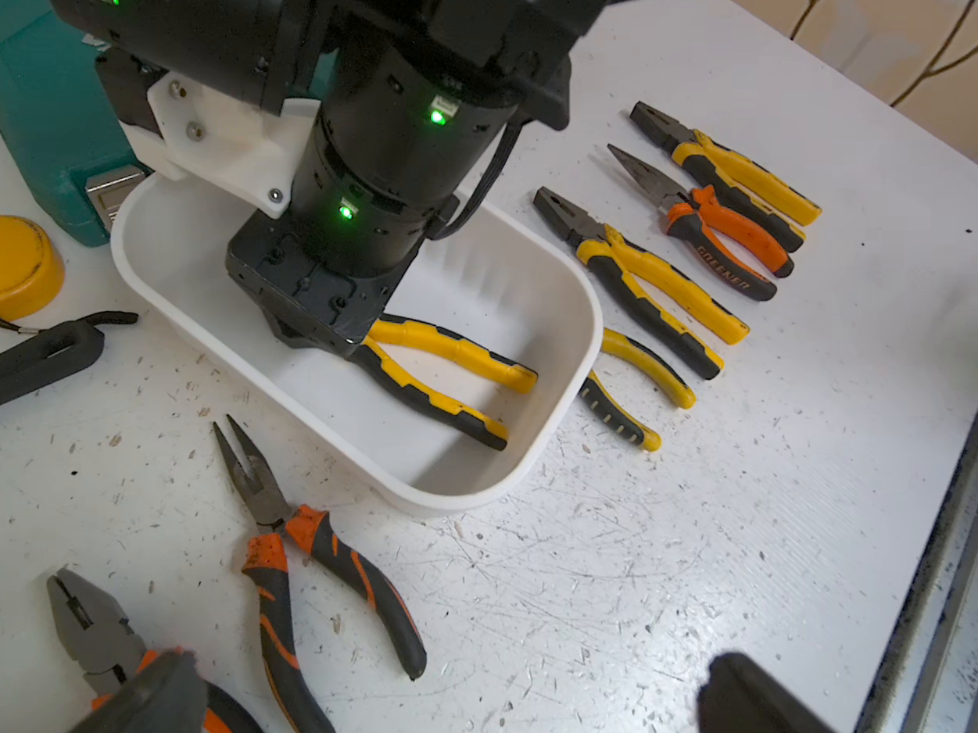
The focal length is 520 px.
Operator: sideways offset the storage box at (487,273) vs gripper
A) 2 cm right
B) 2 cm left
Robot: A
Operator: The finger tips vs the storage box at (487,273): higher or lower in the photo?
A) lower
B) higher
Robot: A
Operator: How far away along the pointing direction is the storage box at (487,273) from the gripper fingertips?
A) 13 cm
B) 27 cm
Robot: B
